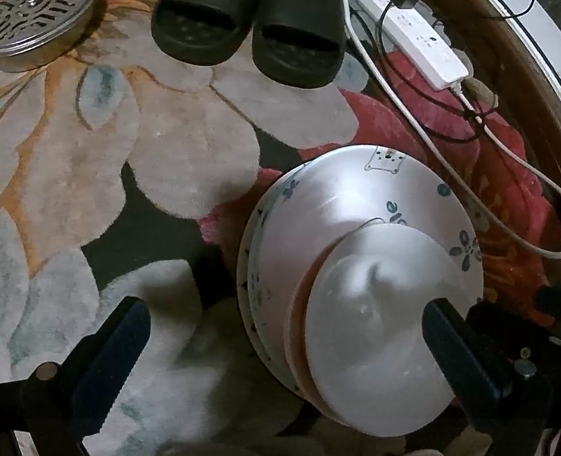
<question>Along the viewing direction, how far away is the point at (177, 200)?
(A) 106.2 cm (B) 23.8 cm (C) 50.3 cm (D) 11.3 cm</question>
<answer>B</answer>
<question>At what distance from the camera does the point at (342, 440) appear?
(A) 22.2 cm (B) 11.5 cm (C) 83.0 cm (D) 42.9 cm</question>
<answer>A</answer>
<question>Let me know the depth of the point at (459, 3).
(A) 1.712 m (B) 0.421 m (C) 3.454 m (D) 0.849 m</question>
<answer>B</answer>
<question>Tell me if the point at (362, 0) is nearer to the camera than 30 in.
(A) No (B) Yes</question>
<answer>B</answer>
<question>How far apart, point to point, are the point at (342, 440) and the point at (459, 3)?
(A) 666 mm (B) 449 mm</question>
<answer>A</answer>
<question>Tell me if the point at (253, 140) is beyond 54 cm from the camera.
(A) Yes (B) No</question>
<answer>B</answer>
